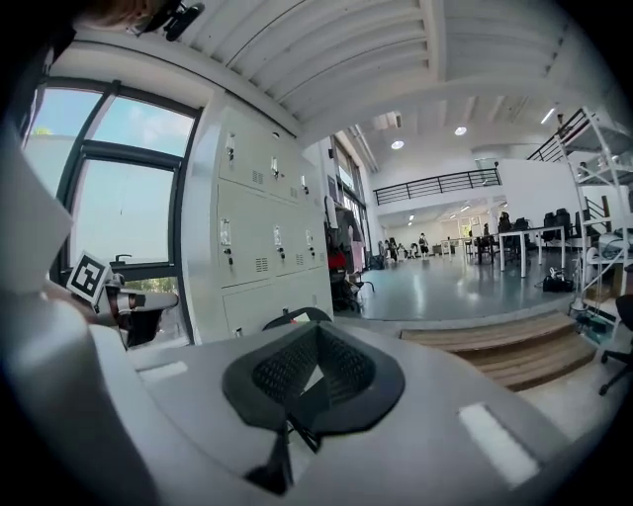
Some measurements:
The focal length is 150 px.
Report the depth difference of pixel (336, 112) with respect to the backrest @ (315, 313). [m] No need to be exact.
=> The camera's distance to pixel (336, 112) is greater than its distance to the backrest @ (315, 313) by 0.7 m.
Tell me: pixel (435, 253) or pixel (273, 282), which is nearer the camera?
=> The nearer to the camera, of pixel (435, 253) and pixel (273, 282), is pixel (273, 282).
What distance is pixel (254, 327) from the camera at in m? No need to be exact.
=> The distance between the lens and pixel (254, 327) is 0.6 m.
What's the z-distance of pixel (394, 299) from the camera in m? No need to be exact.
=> The distance between the lens and pixel (394, 299) is 2.0 m.
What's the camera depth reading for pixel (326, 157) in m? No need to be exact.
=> The estimated depth of pixel (326, 157) from the camera is 2.6 m.
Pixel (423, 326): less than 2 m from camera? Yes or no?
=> Yes.
